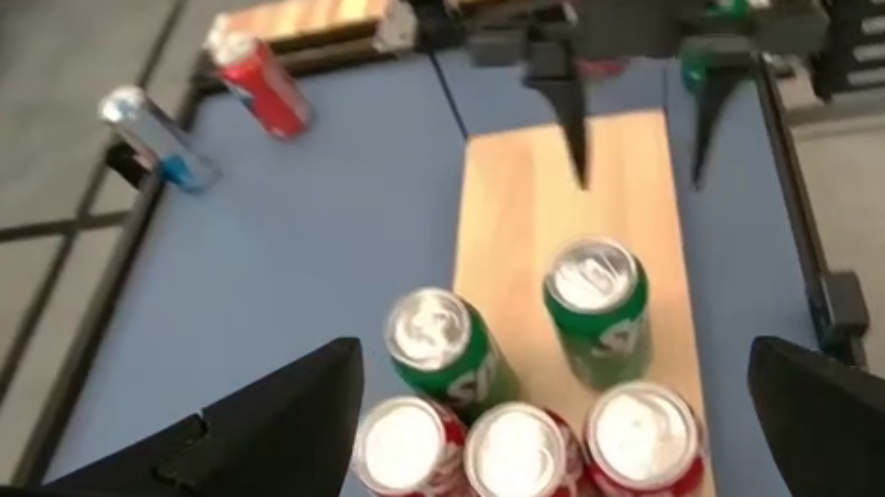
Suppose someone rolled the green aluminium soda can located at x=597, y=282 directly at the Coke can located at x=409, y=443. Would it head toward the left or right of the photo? Left
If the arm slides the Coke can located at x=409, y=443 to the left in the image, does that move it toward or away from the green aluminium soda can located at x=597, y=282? Away from
